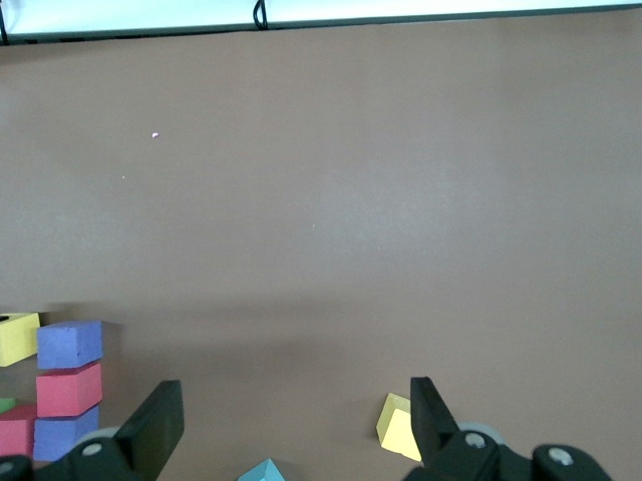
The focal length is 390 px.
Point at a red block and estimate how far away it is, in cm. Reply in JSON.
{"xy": [67, 391], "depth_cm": 55.8}
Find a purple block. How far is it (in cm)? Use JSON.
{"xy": [70, 345], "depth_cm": 55.8}
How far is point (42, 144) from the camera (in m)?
0.626
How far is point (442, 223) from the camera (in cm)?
60.4
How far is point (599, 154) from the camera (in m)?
0.597
